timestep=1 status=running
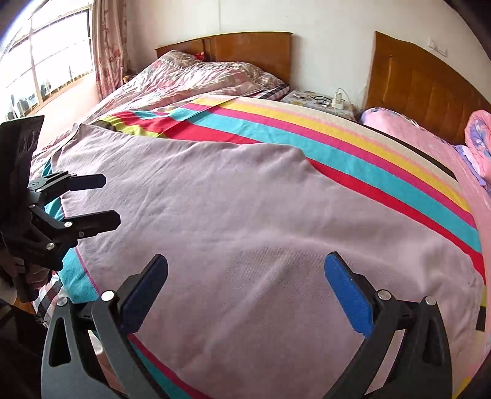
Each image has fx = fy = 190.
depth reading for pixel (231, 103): 45.7cm
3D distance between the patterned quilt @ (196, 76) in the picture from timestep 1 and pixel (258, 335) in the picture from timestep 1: 155.2cm
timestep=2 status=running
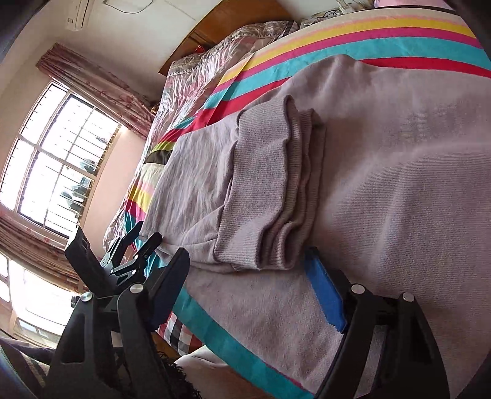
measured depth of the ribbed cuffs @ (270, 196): 13.1cm
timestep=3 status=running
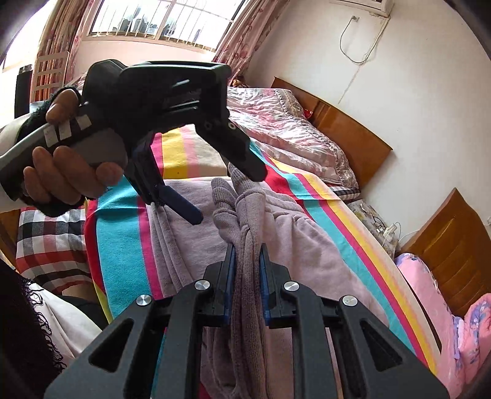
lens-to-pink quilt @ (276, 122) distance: 146.3cm
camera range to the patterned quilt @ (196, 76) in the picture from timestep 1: 117.5cm
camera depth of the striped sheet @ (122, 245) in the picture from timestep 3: 18.1cm
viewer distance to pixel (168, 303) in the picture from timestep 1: 13.8cm
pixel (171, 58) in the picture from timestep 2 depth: 142.4cm
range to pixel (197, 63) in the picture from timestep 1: 130.4cm
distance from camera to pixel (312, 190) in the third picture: 48.8cm
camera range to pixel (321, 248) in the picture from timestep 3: 22.7cm
